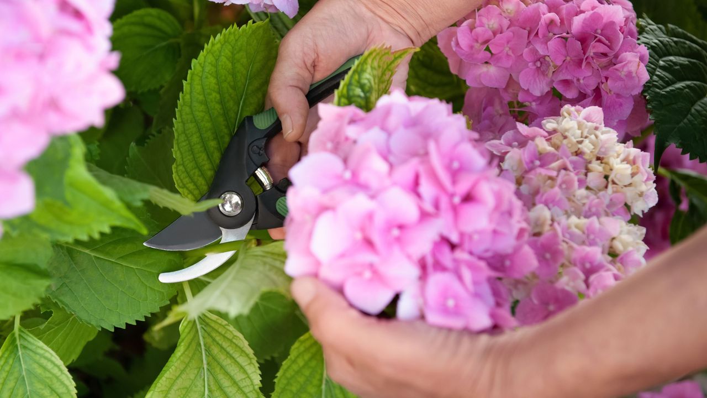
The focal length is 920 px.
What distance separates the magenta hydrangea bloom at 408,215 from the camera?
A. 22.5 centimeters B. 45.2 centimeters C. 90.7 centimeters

B.

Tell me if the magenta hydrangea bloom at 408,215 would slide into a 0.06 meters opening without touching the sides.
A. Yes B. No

B.

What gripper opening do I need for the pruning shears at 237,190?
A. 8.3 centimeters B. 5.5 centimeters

B.

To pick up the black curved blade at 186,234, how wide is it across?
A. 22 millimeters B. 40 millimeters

A.

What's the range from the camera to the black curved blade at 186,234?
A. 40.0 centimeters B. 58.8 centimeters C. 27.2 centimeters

B.

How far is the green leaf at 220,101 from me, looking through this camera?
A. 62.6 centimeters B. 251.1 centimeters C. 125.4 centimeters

A.

